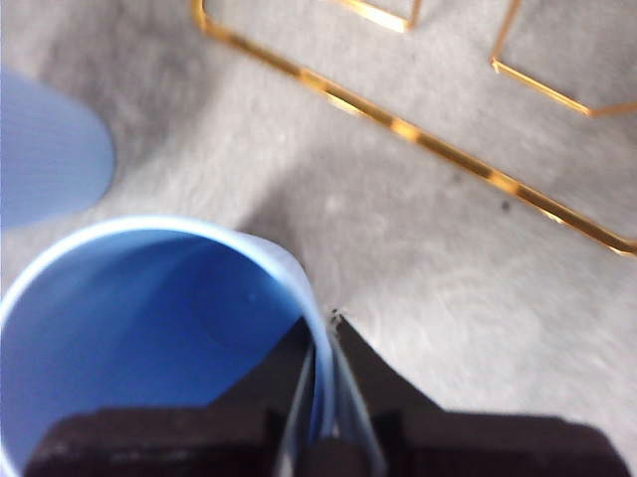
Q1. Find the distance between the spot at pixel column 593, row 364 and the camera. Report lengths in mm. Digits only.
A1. 201

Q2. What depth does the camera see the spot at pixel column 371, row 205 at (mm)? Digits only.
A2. 205

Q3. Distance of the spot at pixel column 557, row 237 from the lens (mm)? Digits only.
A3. 196

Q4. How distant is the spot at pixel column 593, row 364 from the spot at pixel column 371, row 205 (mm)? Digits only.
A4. 122

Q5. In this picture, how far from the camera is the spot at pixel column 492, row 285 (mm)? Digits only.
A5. 202

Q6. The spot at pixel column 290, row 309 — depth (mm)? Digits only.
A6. 198

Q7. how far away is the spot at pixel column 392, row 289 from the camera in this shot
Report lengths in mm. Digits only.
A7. 208

